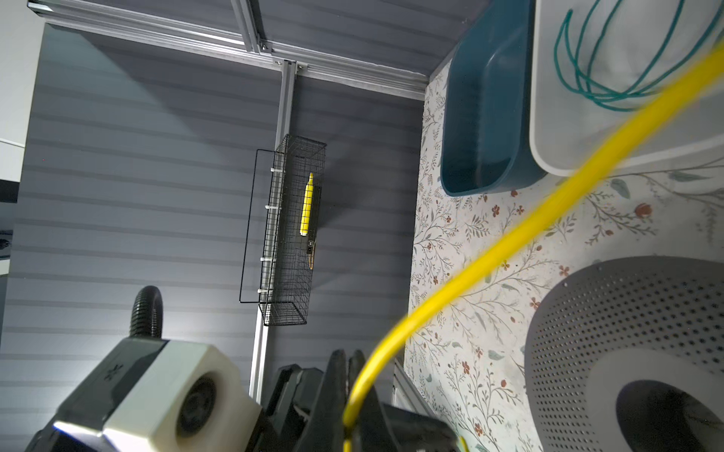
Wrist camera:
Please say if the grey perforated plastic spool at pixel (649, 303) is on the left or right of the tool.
Right.
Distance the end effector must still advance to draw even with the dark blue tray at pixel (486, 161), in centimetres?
About 35.1 cm.
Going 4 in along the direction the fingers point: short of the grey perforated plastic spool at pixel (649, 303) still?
No.
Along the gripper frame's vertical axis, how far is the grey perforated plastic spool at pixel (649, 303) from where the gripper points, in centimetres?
3.0 cm down.
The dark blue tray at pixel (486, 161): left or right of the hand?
Right.
